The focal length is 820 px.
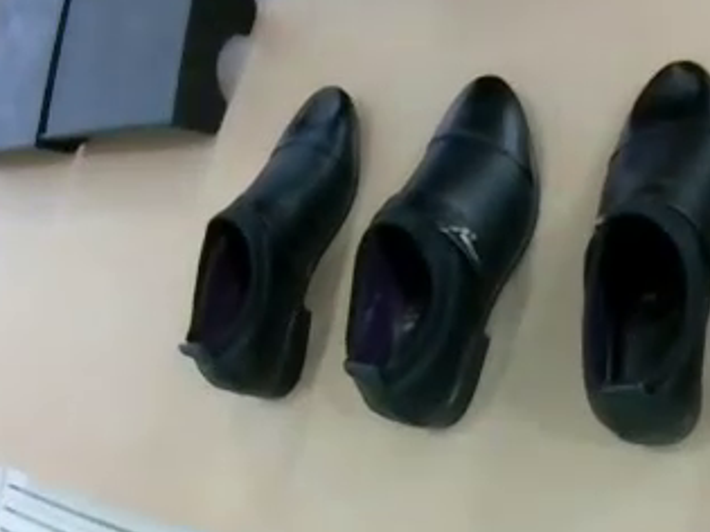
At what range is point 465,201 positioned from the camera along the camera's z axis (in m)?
0.55

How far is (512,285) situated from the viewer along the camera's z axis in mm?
578

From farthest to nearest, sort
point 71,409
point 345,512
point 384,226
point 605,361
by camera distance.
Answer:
point 71,409, point 345,512, point 384,226, point 605,361

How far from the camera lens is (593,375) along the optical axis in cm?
44.8

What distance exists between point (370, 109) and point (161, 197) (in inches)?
9.64

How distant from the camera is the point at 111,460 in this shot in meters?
0.73

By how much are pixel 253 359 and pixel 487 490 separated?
195 mm

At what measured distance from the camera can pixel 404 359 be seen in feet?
1.65

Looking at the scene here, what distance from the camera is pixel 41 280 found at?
0.89 metres

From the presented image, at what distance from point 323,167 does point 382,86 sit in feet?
0.36

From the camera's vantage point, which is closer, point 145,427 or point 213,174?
point 145,427

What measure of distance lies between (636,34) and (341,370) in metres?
0.35

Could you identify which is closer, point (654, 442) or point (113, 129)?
point (654, 442)

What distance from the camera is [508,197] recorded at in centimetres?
56.6

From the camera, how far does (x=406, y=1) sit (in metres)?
0.74

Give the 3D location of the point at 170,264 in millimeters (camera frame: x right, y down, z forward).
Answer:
(-178, -3, 777)

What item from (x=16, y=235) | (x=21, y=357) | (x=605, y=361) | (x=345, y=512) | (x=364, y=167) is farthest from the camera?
(x=16, y=235)

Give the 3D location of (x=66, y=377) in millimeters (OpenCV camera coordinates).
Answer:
(-299, 108, 805)

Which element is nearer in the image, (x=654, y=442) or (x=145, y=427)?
(x=654, y=442)

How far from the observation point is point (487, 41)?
672mm

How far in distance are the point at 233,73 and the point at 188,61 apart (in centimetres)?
6.3

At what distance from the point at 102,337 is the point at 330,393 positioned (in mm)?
289

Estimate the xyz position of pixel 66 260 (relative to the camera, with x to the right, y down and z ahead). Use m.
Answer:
(-0.321, -0.011, 0.873)
